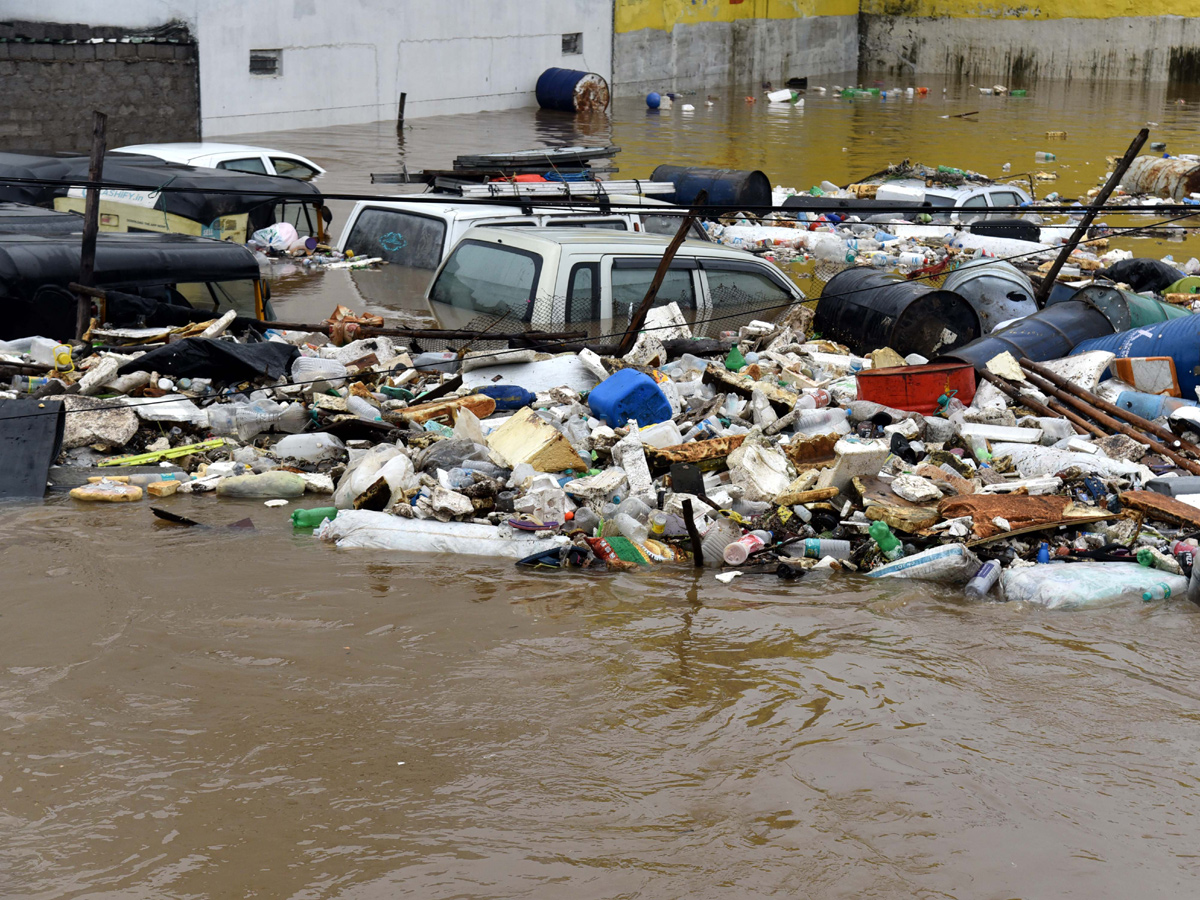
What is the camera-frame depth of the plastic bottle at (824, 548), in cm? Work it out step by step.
Edges: (804, 548), (850, 548)
Actual span parallel to the image plane ≈ 25.3 cm
Span in pixels = 850 − 804 = 46 px
Focal length ≈ 1200 px
Depth = focal length × actual span ÷ span in pixels = 1200 × 25.3 ÷ 46 = 660.0 cm
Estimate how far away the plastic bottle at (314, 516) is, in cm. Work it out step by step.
Edges: (291, 519), (336, 516)
Actual span parallel to the image plane ≈ 25.0 cm
Span in pixels = √((336 − 291)² + (519 − 516)²) = 45 px
Depth = focal length × actual span ÷ span in pixels = 1200 × 25.0 ÷ 45 = 666.7 cm
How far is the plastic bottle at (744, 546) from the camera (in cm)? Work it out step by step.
Edges: (726, 564), (768, 532)
Actual span parallel to the image plane ≈ 28.0 cm
Span in pixels = √((768 − 726)² + (564 − 532)²) = 53 px
Depth = focal length × actual span ÷ span in pixels = 1200 × 28.0 ÷ 53 = 634.0 cm
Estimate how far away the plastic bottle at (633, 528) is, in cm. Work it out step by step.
Edges: (614, 516), (646, 540)
Actual span parallel to the image plane ≈ 21.8 cm
Span in pixels = √((646 − 614)² + (540 − 516)²) = 40 px
Depth = focal length × actual span ÷ span in pixels = 1200 × 21.8 ÷ 40 = 654.0 cm
